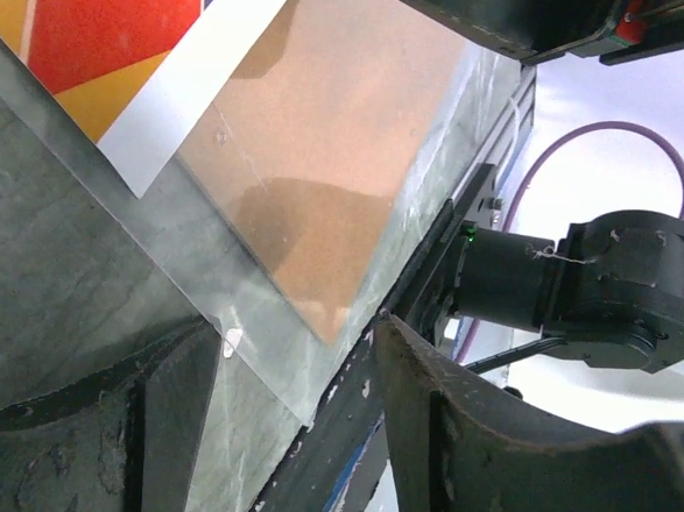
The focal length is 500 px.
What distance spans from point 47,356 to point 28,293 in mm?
15

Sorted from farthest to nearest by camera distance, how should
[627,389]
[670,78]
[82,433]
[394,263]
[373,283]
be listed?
[627,389] → [670,78] → [394,263] → [373,283] → [82,433]

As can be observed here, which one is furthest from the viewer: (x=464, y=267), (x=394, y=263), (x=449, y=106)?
(x=464, y=267)

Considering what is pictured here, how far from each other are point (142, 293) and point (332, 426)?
0.482 feet

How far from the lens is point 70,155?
0.332 feet

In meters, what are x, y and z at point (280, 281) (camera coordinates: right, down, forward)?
(-0.022, 0.009, 0.174)

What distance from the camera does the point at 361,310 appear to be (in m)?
0.249

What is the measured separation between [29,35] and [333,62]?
11.1cm

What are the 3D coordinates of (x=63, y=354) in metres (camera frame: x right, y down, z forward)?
(-0.062, 0.022, 0.108)

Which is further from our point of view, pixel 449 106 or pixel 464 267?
pixel 464 267

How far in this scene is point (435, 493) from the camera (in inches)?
3.15

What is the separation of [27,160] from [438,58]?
0.750ft

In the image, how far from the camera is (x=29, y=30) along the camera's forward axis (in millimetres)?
88

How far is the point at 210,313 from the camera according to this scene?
15.0cm

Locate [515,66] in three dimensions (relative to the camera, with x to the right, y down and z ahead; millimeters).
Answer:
(153, -167, 455)

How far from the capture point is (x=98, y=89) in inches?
3.98

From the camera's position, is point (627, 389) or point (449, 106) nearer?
point (449, 106)

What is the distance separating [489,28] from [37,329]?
6.31 inches

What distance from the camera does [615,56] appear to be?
14.7 centimetres

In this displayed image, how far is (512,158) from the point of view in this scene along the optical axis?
0.499 m

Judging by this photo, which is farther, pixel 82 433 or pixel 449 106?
pixel 449 106

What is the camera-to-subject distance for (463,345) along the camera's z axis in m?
0.430
